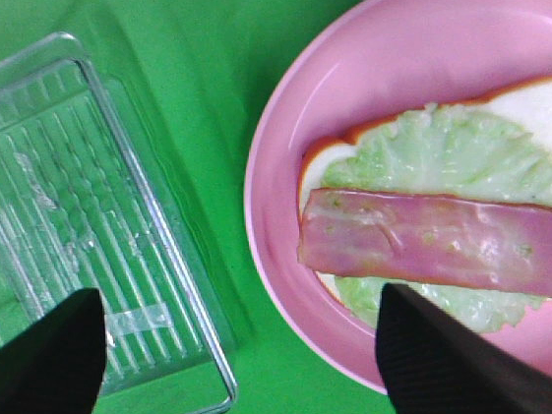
### Quick check: fingertips to the green cloth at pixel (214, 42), along the approach axis, how far? Use a full sentence.
Only counting the approach direction, the green cloth is forward of the fingertip plane by 16.7 centimetres.

### Up or down in my own frame, to aim at the green cloth? Use a full sentence.
In the camera picture, the jaws need to travel toward the green cloth by going up.

### what sideways move puts the gripper in line with the green cloth? Use a full sentence.
The side-to-side move that centers the gripper on the green cloth is 1.1 centimetres to the left.

